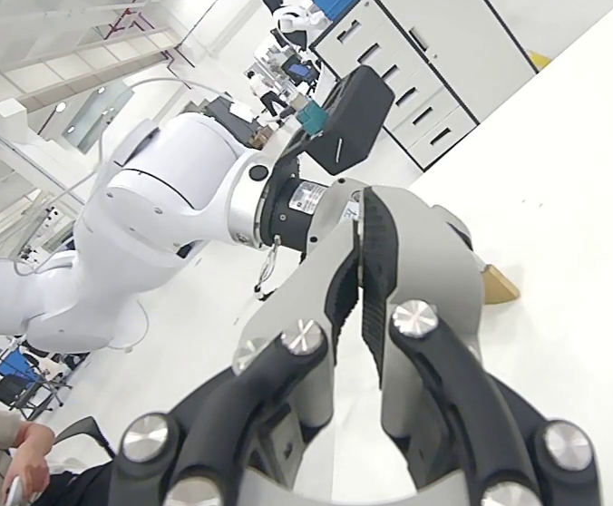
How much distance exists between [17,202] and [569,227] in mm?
5845

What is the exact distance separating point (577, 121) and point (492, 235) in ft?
0.450

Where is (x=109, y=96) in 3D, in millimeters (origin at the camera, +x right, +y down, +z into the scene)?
(-2499, -1992, 5343)

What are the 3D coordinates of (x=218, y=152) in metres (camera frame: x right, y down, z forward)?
(-0.071, -0.083, 0.345)

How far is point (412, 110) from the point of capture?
2.037 metres

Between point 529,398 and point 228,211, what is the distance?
23.8cm

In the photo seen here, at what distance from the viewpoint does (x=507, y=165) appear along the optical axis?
0.435 metres

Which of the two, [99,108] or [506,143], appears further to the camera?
[99,108]

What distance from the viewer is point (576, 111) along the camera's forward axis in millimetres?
391

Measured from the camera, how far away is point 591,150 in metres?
0.342

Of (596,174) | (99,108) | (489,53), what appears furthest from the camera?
(99,108)

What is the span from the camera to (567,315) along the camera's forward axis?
27.1 centimetres

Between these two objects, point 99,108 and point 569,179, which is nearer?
point 569,179

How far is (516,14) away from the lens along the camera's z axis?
2.670 m

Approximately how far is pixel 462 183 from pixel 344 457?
314 millimetres

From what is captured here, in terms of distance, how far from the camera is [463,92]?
1943 mm

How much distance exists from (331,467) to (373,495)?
0.206 ft

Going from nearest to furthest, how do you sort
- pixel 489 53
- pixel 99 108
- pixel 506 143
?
pixel 506 143 < pixel 489 53 < pixel 99 108

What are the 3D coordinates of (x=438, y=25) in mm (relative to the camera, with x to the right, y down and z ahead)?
(581, -1016, 1803)

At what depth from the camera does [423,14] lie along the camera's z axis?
179.0 centimetres

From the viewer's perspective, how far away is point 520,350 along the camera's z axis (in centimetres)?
28.4

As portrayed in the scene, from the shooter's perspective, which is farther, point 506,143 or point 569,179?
point 506,143

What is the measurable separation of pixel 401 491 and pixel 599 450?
13.2 centimetres
